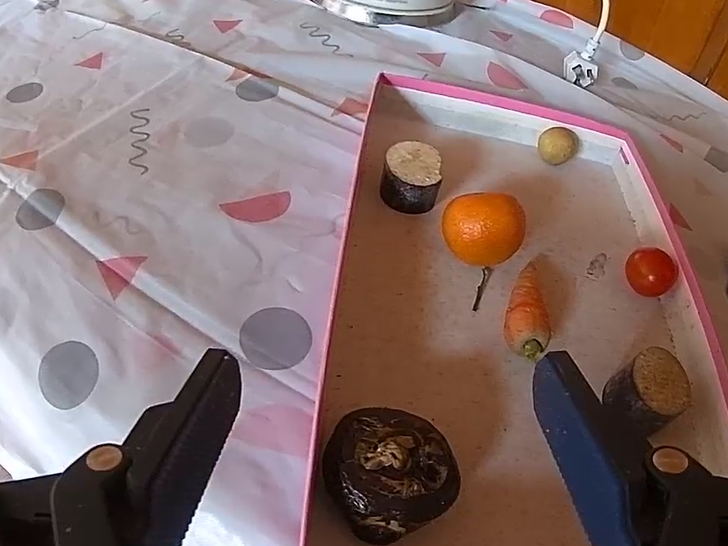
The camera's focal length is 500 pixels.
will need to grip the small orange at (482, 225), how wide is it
0.041 metres

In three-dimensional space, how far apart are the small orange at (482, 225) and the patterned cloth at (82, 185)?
0.216 metres

